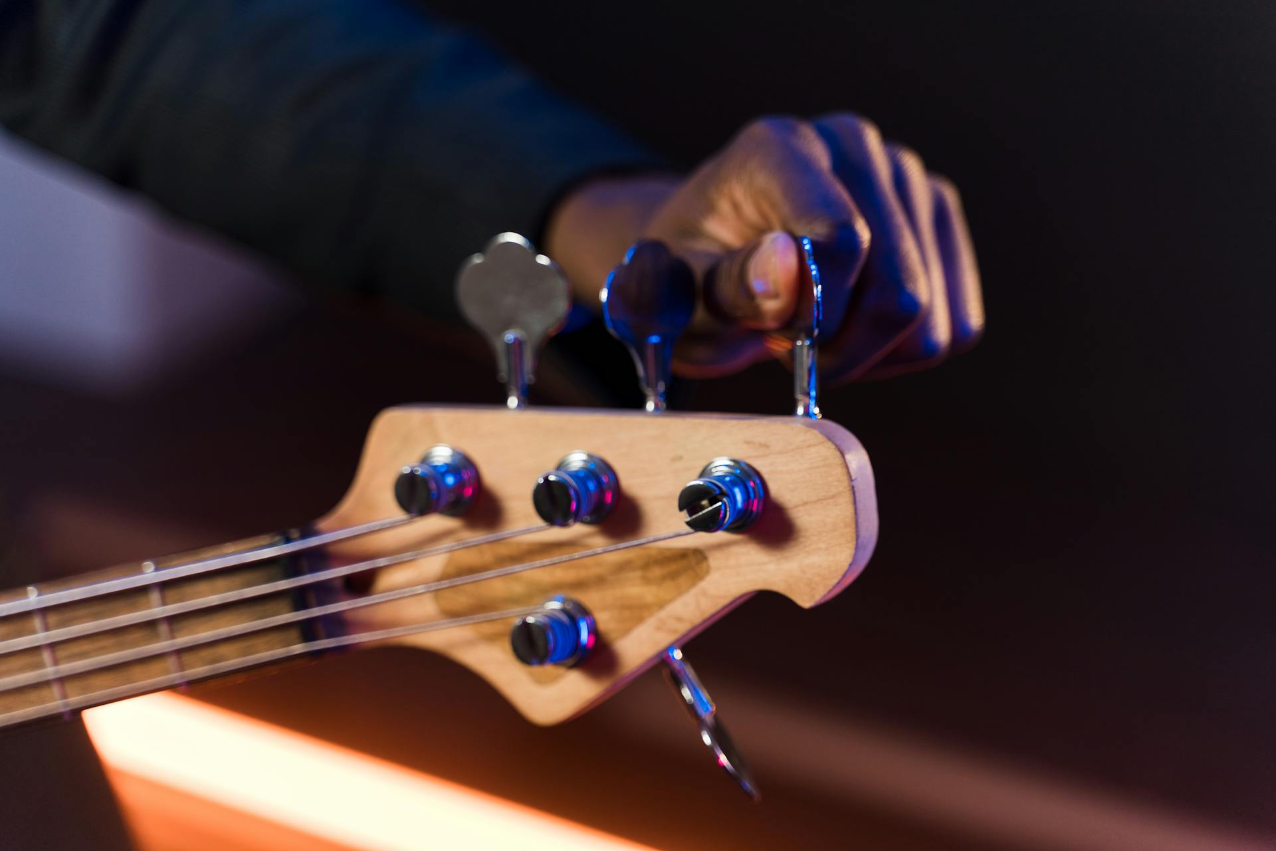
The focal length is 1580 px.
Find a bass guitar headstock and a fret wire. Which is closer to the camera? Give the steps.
Bass guitar headstock: pixel (595, 505), depth ~ 49.0 cm
Fret wire: pixel (48, 656), depth ~ 54.6 cm
Comparison: 49.0 < 54.6
Closer: bass guitar headstock
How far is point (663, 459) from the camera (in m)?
0.486
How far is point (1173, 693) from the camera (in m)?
0.707
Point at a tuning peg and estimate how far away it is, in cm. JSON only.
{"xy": [807, 332], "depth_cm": 47.1}
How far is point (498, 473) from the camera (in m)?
0.527
